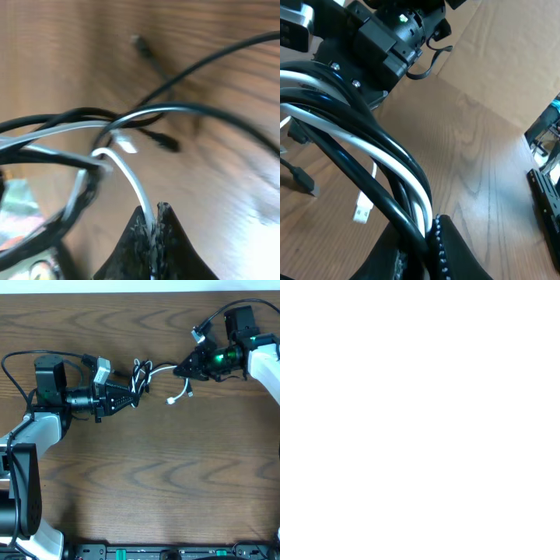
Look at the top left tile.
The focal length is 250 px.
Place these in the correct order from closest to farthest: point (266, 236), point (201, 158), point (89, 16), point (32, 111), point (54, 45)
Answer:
1. point (266, 236)
2. point (201, 158)
3. point (89, 16)
4. point (54, 45)
5. point (32, 111)

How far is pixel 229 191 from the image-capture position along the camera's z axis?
182 mm

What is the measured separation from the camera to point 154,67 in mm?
236

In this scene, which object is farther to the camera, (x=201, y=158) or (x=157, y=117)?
(x=157, y=117)

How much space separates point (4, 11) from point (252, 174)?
833 millimetres

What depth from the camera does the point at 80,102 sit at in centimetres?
39.6

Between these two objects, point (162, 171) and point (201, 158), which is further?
point (162, 171)

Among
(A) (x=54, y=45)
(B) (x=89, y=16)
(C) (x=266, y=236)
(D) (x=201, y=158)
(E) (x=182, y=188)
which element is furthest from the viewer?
(A) (x=54, y=45)

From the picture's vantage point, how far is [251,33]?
6.05 inches

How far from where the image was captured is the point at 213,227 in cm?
20.0

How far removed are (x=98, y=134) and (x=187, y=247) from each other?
29.8 cm

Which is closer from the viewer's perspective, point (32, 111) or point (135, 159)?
point (135, 159)

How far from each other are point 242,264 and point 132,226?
0.474ft

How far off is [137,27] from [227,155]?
0.507ft

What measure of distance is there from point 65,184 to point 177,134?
362 millimetres

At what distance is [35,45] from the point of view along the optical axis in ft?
1.89

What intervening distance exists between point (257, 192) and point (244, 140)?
0.116ft

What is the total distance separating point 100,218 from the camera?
1.275 ft

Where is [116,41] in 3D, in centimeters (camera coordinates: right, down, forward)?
(-2.7, -11.2, 28.7)

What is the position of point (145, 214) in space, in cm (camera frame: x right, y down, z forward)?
(0.2, 2.5, 8.4)

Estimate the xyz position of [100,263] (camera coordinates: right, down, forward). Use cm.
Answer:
(-6.4, 20.1, 41.3)

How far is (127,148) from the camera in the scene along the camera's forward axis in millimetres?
293

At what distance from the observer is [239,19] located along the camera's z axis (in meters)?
0.16
